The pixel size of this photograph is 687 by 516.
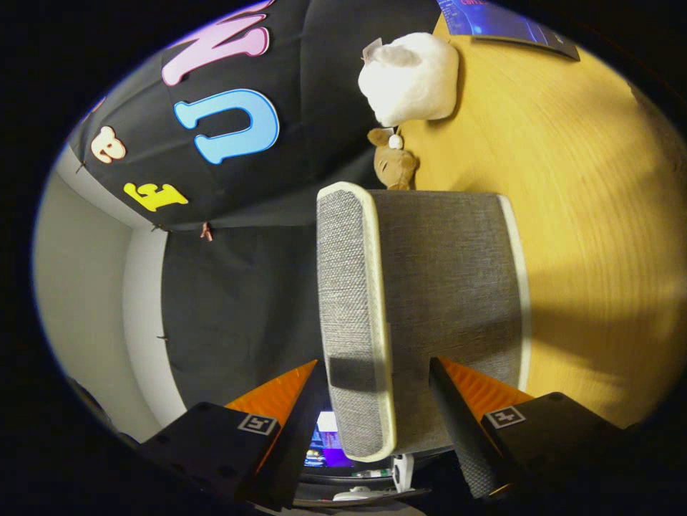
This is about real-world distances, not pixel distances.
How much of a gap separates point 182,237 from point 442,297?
5.294 feet

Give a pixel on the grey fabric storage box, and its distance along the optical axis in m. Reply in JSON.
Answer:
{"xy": [443, 287], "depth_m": 0.152}

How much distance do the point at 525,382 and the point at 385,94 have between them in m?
0.400

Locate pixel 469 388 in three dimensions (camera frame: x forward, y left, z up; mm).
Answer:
(84, -58, -72)

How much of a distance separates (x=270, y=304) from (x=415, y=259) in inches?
41.75

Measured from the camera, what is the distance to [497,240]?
0.164 metres

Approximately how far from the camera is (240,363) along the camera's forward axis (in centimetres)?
104.8

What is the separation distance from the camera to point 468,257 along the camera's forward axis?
0.159m

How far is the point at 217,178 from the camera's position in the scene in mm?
791

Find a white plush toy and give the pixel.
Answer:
(410, 79)

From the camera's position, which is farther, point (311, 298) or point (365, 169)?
point (311, 298)

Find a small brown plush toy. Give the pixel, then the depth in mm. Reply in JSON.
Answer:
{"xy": [393, 163], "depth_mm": 445}

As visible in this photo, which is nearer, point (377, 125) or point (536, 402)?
point (536, 402)

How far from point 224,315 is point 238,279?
0.243 m

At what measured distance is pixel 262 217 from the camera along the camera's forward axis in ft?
3.716

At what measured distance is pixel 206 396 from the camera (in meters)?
0.999

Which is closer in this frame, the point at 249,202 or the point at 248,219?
the point at 249,202

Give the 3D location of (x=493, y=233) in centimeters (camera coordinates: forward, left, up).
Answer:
(16.5, -12.3, 2.4)

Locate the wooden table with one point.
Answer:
(601, 215)

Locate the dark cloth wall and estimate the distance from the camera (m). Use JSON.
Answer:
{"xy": [236, 300], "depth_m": 1.124}

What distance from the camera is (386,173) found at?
0.481 m

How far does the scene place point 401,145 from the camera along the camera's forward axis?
49.3 centimetres
